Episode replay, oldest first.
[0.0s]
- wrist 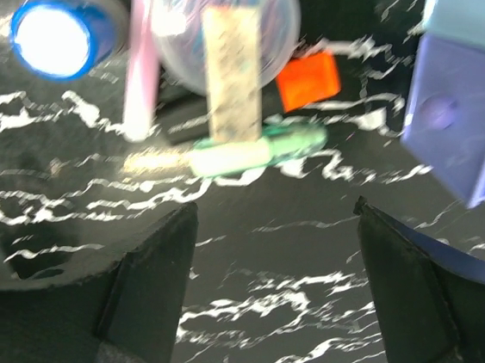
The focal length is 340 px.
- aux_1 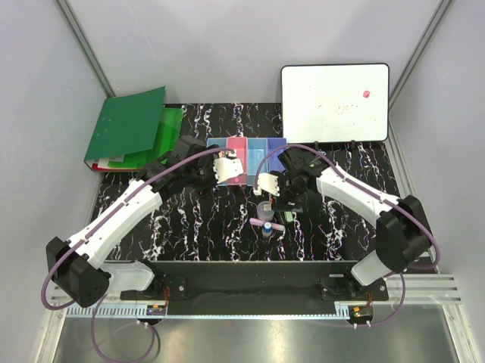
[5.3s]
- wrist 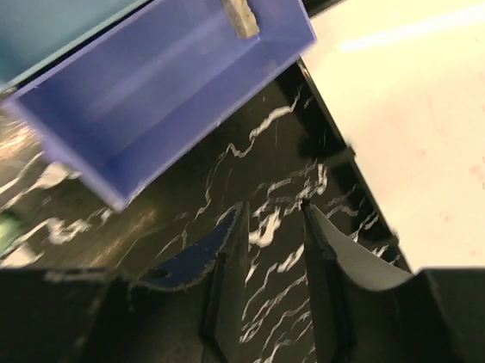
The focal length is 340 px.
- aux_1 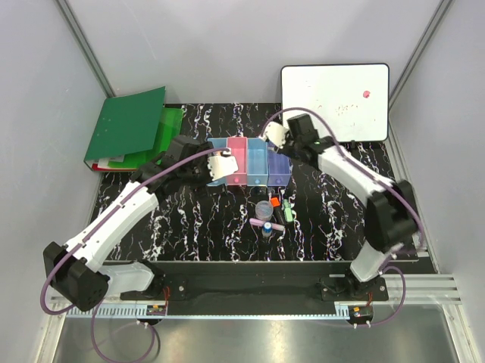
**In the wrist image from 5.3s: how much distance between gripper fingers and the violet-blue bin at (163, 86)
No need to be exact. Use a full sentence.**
The violet-blue bin at (163, 86) is located 15 centimeters from the end effector's fingertips.

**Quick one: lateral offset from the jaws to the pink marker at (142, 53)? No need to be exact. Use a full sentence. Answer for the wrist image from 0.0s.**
The lateral shift required before the jaws line up with the pink marker at (142, 53) is 6 centimeters to the left.

